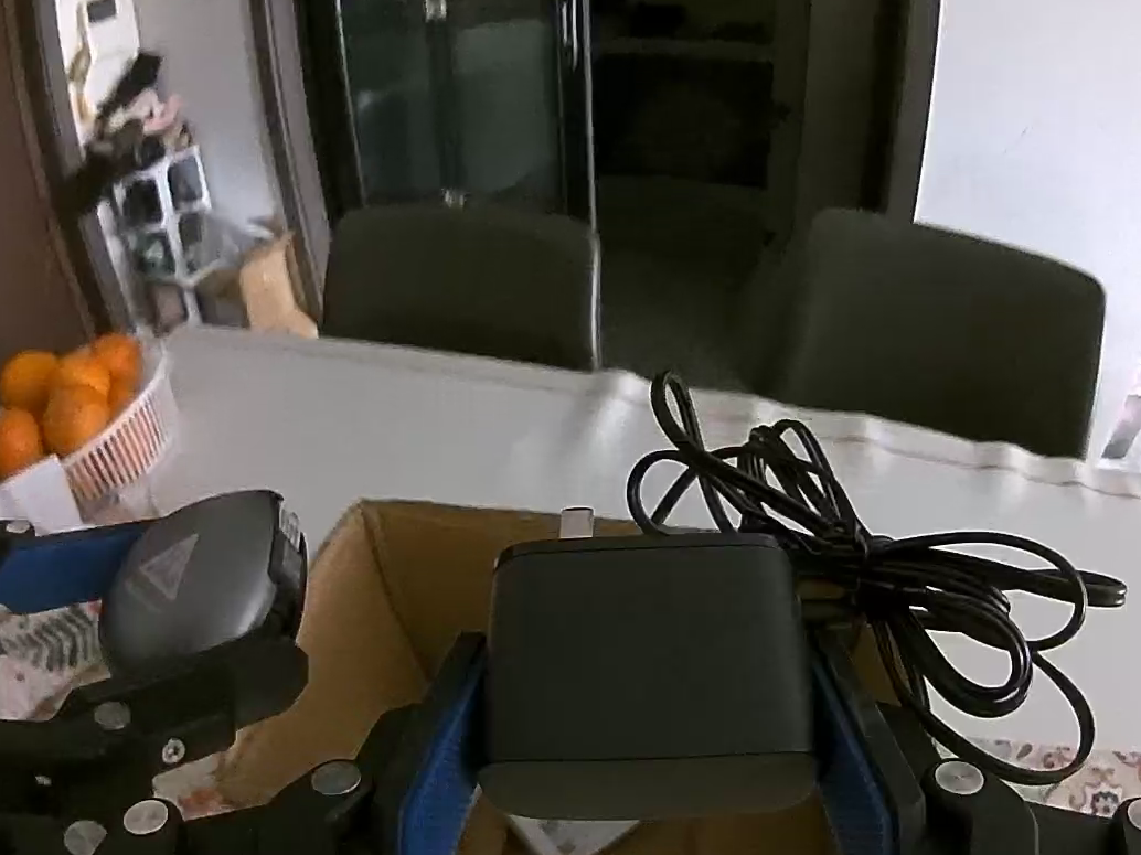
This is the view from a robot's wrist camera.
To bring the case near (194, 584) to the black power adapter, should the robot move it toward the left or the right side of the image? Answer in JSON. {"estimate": "right"}
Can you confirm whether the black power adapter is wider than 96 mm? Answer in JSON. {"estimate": false}
